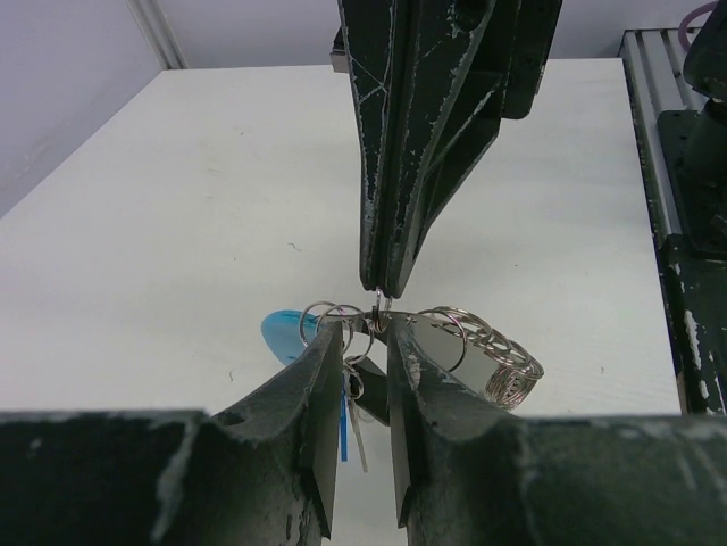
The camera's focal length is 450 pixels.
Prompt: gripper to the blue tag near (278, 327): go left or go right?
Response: My answer: left.

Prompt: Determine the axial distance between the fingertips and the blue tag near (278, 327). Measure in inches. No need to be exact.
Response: About 1 in along the axis.

